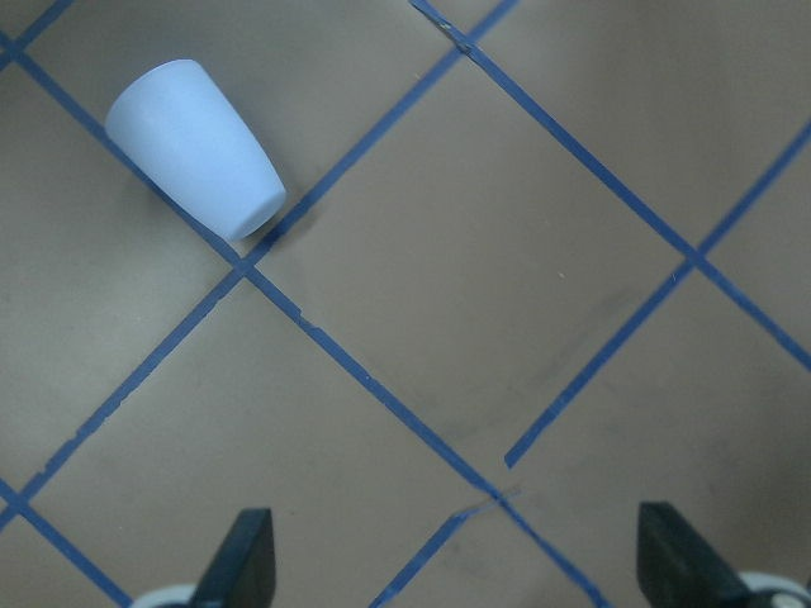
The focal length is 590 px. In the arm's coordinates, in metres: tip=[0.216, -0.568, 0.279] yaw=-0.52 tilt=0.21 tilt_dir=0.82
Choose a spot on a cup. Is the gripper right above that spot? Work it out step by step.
Cup: at (170, 120)
Spot straight below the gripper: (411, 421)
Error right in the picture ≈ -0.148 m
Error up in the picture ≈ 0.195 m
Picture right, in the arm's axes = (cos(yaw), sin(yaw)) = (cos(-0.52), sin(-0.52)) = (0.868, -0.497)
Picture up, in the arm's axes = (-sin(yaw), cos(yaw)) = (0.497, 0.868)
Move = error right * picture right + error up * picture up = -0.148 * (0.868, -0.497) + 0.195 * (0.497, 0.868) = (-0.032, 0.243) m
Goal = tip + move = (0.216, -0.568) + (-0.032, 0.243) = (0.184, -0.325) m
Length of the move = sqrt((-0.032)^2 + 0.243^2) = 0.245 m
Lined up (within 0.02 m)? 0.245 >= 0.02, so no
